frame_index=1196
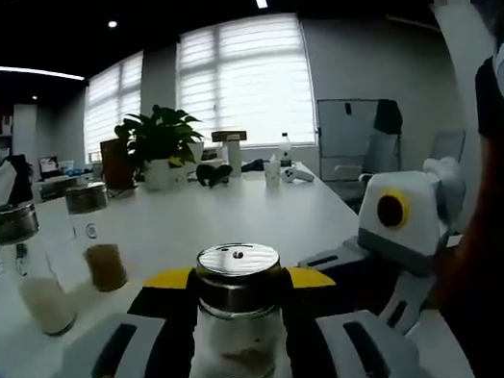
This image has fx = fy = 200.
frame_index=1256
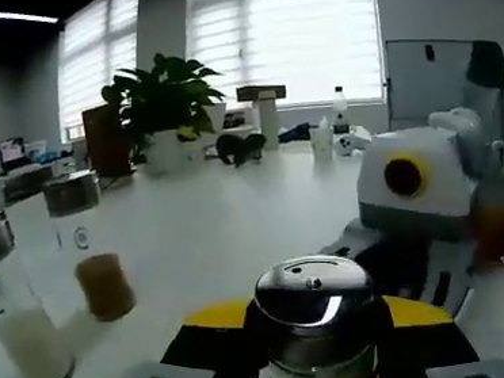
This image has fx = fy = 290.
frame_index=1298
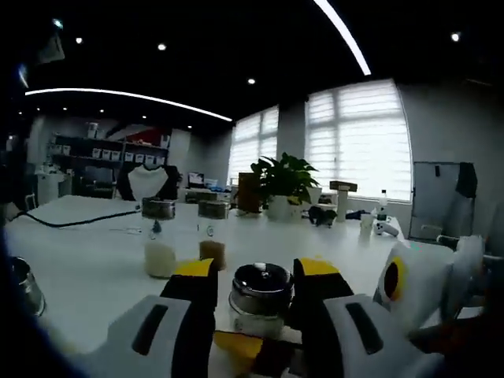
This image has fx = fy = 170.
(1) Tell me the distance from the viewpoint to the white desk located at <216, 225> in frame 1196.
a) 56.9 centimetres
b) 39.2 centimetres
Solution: b)
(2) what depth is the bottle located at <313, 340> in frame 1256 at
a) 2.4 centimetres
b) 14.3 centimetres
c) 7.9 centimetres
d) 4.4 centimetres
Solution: c)
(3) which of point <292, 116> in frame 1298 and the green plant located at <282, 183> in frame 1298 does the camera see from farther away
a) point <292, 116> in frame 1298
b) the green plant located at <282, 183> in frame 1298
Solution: a)
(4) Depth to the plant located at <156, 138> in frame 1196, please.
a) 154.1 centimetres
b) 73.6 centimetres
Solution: b)
